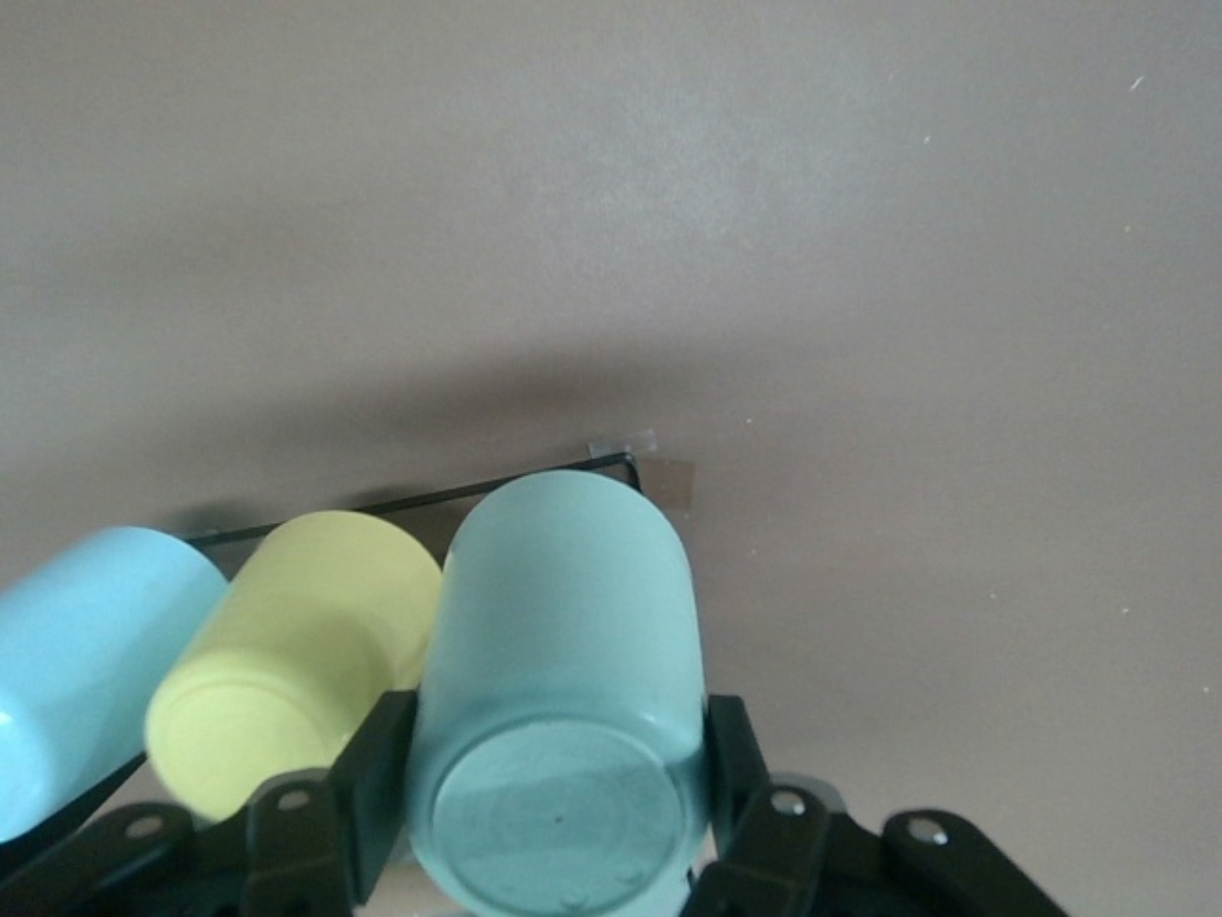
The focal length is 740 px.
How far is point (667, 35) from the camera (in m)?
0.30
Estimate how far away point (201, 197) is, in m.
0.31
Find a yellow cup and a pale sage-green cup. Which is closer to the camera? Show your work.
Yellow cup: pixel (306, 650), depth ≈ 20.5 cm
Pale sage-green cup: pixel (554, 631), depth ≈ 14.6 cm
Comparison: 14.6 < 20.5
Closer to the camera: pale sage-green cup
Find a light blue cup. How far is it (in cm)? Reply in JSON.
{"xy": [86, 650], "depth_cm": 22.2}
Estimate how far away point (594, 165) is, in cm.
30.9
